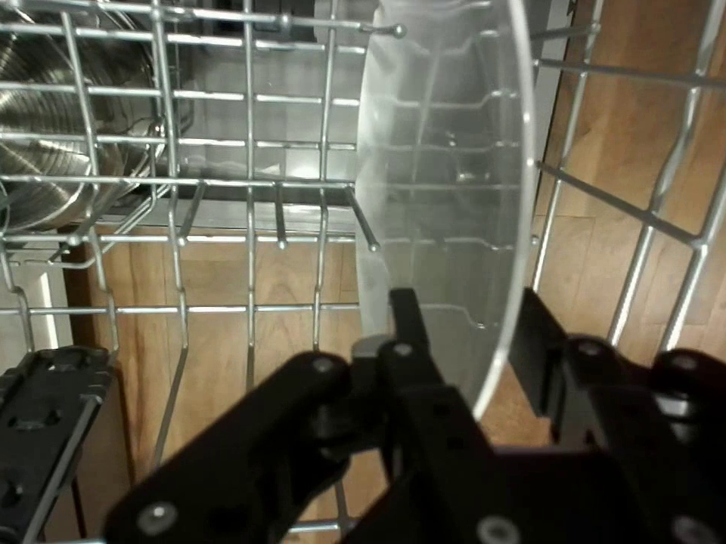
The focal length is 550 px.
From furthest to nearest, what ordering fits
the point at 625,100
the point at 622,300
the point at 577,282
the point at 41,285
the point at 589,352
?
the point at 577,282
the point at 625,100
the point at 41,285
the point at 622,300
the point at 589,352

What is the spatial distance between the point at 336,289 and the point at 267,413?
0.904 metres

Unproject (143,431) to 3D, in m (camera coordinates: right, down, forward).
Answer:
(-0.425, 0.308, 1.073)

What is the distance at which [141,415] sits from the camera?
1060mm

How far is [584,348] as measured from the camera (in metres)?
0.127

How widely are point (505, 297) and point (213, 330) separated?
2.977 ft

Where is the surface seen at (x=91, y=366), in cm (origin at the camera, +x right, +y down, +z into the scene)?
(-15.9, 5.6, 32.6)

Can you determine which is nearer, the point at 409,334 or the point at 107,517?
the point at 107,517

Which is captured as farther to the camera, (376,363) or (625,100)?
(625,100)

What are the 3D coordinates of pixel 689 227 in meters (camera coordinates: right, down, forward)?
(0.609, -0.083, 1.036)

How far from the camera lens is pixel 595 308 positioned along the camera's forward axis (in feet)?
3.583

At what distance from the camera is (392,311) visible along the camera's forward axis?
0.154 m

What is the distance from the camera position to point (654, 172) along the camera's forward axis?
0.985 m

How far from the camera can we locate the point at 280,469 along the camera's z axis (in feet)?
0.325

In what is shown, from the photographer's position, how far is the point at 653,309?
1.104 m

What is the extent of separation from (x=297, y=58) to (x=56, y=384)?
49.2 centimetres

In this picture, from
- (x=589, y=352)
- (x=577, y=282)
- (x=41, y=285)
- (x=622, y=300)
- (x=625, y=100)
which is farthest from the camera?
(x=577, y=282)

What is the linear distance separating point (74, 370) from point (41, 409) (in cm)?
4.0

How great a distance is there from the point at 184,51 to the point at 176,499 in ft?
2.208

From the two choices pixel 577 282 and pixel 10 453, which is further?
pixel 577 282

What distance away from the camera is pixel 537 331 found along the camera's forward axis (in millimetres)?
143

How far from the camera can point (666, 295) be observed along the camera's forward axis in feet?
3.587

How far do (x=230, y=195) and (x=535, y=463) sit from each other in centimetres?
64.6
